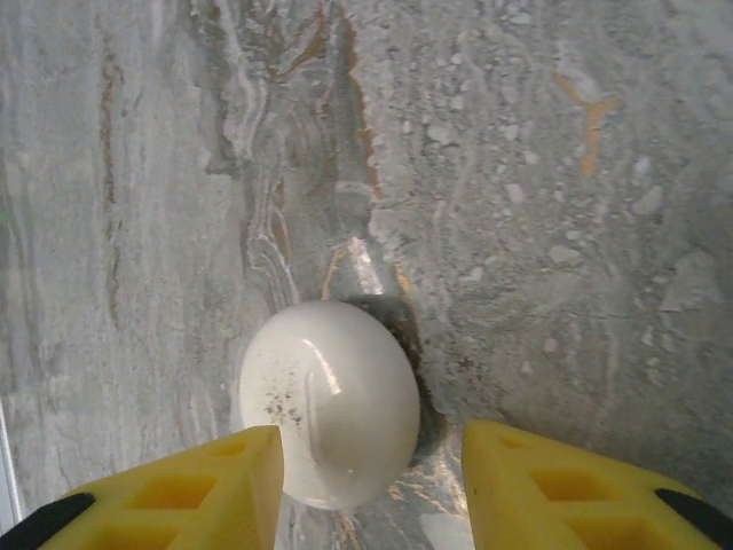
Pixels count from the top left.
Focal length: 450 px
forward gap from the jaw tips along the gripper's axis to the charging case near <330, 401>	0.5 centimeters.
TCP aim correction toward the charging case near <330, 401>	0.9 centimeters left; 0.7 centimeters up.
